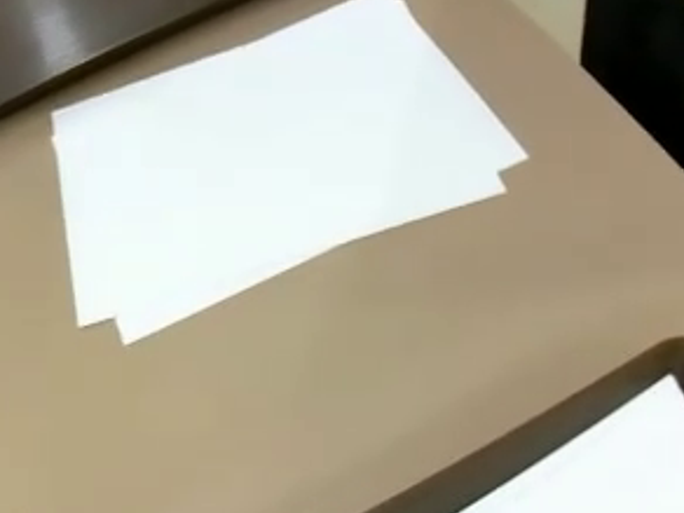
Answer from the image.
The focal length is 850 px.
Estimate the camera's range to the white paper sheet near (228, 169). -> Estimated at 0.595 meters.
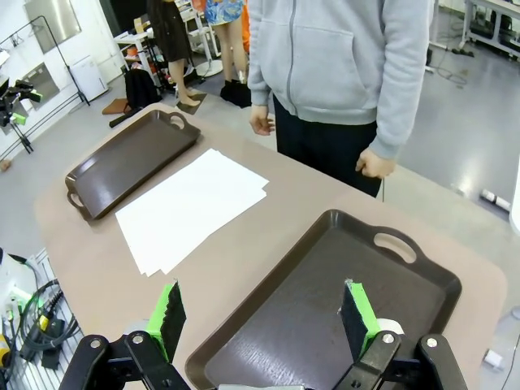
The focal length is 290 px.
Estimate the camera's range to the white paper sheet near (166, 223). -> Estimated at 0.625 meters.
